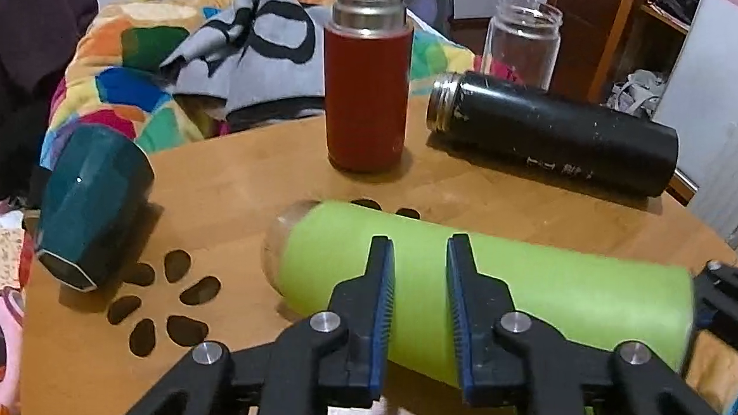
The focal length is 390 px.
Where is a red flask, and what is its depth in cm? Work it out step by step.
Position in the image: (368, 82)
Endpoints: (324, 72), (410, 78)
Size in the image = sqrt((410 - 324)^2 + (78 - 72)^2) = 86 px
True size ≈ 5.9 cm
Depth = focal length * true size / size in the image = 390 * 5.9 / 86 = 26.8 cm
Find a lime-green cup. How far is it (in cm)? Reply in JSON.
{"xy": [550, 298], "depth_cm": 11.2}
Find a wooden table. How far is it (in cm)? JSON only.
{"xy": [220, 195], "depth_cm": 25.3}
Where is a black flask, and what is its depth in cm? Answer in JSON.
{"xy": [555, 132], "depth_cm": 28.7}
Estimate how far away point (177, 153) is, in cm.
28.4
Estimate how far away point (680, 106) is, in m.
1.247
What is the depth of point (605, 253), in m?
0.248
